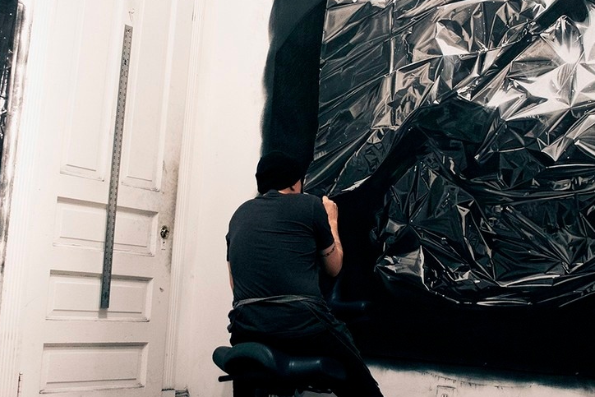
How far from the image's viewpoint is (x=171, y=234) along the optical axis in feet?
11.5

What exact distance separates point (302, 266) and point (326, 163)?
77 cm

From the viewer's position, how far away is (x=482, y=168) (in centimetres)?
293

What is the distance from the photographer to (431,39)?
3094 millimetres

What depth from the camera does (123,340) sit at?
3236 millimetres

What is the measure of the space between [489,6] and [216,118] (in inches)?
52.6

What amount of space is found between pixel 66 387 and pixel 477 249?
1.63 m

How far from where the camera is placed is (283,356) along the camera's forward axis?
2.51 metres

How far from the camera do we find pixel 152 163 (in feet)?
11.2

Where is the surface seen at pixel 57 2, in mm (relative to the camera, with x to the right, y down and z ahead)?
(-904, -736, 2917)

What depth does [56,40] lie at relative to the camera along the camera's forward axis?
292cm

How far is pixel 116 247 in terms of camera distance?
127 inches

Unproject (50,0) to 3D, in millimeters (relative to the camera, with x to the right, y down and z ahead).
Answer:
(-919, -738, 2887)

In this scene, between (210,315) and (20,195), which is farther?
(210,315)

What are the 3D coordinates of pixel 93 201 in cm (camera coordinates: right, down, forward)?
(-81, 1, 310)

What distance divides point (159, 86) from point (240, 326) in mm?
1280

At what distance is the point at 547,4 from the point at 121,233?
1900mm

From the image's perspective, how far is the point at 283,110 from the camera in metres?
3.44

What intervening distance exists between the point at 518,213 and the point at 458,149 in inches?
13.0

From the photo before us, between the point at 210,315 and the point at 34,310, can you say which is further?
the point at 210,315
